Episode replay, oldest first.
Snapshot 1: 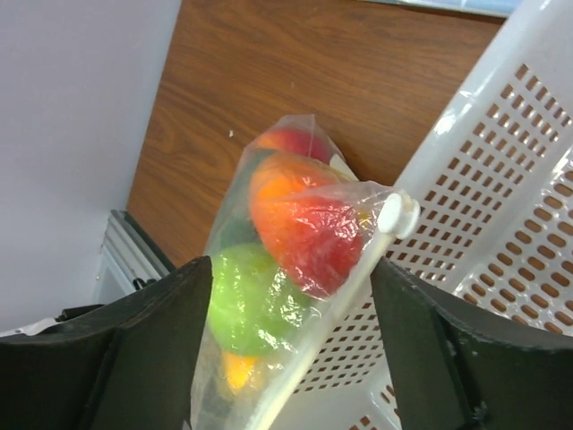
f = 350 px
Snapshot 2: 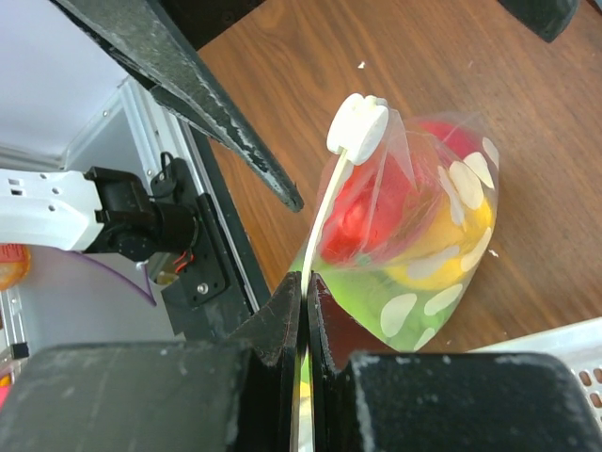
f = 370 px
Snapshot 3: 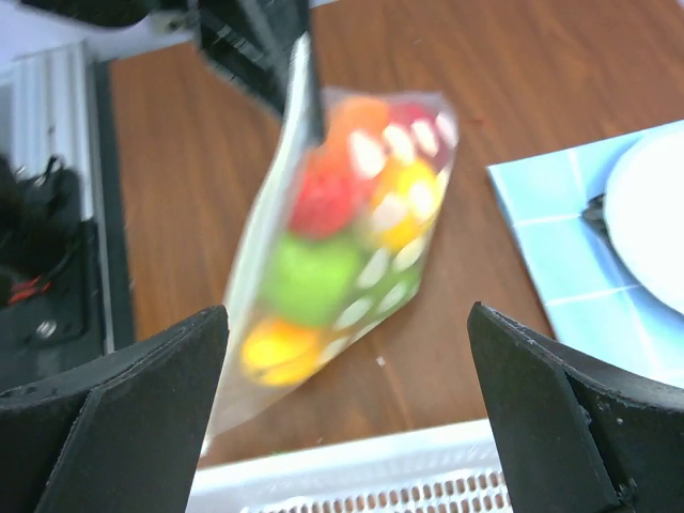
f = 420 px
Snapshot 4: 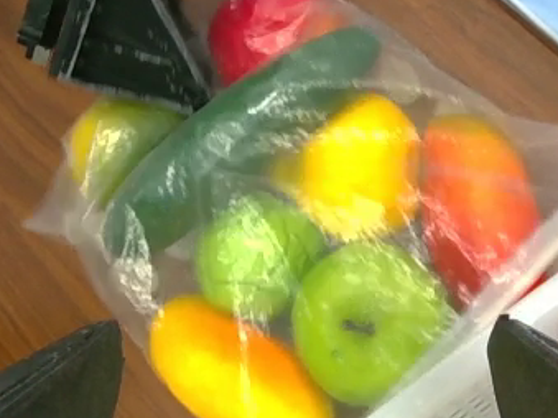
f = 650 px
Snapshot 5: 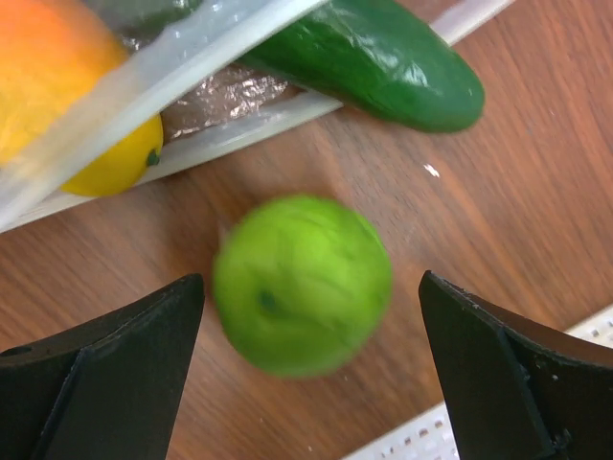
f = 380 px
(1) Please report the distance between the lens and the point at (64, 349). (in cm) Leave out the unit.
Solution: 7.3
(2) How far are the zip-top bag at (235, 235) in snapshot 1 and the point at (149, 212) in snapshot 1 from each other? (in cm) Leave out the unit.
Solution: 39.2
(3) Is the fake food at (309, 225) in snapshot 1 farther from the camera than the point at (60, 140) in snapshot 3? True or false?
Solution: false
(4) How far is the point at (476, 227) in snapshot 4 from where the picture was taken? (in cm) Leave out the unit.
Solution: 28.9
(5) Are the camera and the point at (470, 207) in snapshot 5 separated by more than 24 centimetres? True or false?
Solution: false
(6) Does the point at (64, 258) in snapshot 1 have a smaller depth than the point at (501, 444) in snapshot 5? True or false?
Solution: false
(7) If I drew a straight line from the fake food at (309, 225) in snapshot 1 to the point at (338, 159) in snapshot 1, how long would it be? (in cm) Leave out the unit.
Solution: 13.9
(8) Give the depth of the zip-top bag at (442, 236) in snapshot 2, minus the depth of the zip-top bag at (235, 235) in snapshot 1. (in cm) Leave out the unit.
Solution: -6.0
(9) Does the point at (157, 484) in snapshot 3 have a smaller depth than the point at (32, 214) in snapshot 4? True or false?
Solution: true
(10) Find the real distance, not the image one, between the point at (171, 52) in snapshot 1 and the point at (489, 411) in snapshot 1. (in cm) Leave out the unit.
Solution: 62.1
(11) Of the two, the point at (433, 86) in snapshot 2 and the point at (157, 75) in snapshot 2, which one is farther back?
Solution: point at (433, 86) in snapshot 2
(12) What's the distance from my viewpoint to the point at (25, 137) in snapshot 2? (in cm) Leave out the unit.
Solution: 61.3
